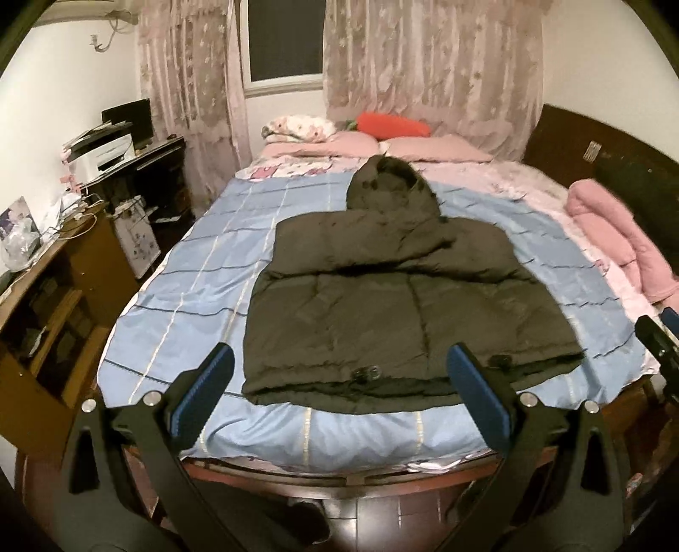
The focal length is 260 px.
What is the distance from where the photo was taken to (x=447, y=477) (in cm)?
37.8

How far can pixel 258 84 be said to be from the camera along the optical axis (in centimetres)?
142.5

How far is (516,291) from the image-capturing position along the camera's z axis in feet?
1.467

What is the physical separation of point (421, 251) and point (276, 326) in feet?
1.024

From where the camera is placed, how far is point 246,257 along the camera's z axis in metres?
0.597

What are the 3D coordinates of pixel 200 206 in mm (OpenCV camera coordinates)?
(-1104, -501, 1815)

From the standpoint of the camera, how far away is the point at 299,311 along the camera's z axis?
411mm

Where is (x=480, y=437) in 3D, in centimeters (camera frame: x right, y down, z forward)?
(19.9, 23.8, 27.3)

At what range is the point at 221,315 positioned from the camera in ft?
1.451

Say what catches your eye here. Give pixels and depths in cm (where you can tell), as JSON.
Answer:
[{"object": "dark olive puffer jacket", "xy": [382, 305], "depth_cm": 43.5}, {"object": "white printer", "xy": [110, 153]}, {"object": "wide bed", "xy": [191, 272], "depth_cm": 56.3}]

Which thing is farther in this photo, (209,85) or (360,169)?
(209,85)

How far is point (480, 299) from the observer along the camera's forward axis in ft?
1.455

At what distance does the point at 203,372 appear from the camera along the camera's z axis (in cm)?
8.3

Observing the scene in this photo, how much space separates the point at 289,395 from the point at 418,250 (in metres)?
0.360

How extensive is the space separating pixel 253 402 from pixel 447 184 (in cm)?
105.0

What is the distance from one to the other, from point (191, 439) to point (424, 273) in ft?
1.641

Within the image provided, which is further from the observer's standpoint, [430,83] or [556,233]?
[430,83]

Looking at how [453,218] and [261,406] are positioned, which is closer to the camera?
[261,406]
